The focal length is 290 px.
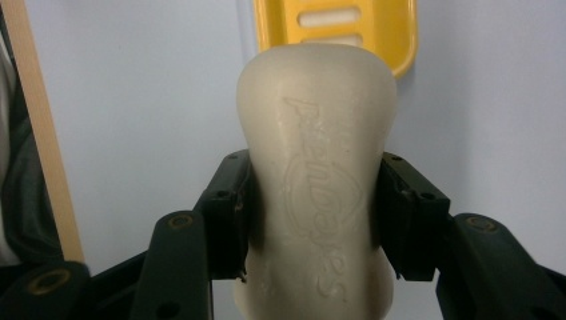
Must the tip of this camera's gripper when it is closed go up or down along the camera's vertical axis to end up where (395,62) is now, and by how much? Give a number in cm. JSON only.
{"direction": "up", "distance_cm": 6.7}

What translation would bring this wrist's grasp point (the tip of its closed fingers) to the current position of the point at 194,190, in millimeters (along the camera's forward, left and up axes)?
(112, 77, -17)

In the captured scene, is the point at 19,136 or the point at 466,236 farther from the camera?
the point at 19,136

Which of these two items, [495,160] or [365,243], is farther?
[495,160]

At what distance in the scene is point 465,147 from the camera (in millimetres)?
219

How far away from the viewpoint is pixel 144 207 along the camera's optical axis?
227 mm

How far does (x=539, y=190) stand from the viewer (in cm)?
22.6

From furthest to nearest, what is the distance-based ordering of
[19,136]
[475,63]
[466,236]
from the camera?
1. [19,136]
2. [475,63]
3. [466,236]

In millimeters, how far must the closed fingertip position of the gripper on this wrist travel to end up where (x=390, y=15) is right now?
134

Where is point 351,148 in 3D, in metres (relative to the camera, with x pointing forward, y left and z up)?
(0.071, -0.017, 0.003)

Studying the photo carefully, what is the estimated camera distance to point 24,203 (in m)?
0.270

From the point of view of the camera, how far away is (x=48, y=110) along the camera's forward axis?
215 mm

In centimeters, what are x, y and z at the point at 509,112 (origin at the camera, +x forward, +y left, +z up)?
(21.5, -16.9, 3.5)

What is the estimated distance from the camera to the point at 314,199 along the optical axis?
0.233ft

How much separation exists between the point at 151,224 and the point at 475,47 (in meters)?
0.277

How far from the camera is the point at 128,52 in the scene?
0.676 ft

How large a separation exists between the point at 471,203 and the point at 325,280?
210mm

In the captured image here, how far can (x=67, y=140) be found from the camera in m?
0.217

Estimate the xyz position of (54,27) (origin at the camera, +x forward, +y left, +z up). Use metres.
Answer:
(0.203, 0.161, 0.093)

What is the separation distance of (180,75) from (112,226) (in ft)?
0.429

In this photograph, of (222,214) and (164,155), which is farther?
(164,155)

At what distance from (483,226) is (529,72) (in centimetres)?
21.2

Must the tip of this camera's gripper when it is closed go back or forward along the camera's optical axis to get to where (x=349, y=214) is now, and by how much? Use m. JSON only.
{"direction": "back", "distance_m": 0.041}

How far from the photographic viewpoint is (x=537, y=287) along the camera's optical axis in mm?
50

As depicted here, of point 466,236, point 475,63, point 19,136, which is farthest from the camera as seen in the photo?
point 19,136

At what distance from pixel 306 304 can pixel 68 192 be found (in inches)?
9.03

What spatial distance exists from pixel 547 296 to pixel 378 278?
0.116ft
